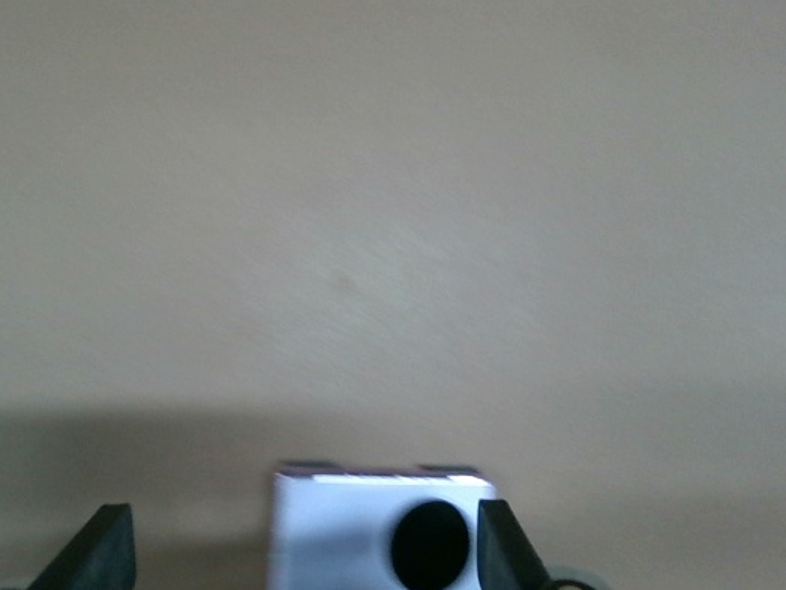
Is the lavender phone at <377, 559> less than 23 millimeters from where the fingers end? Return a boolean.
False
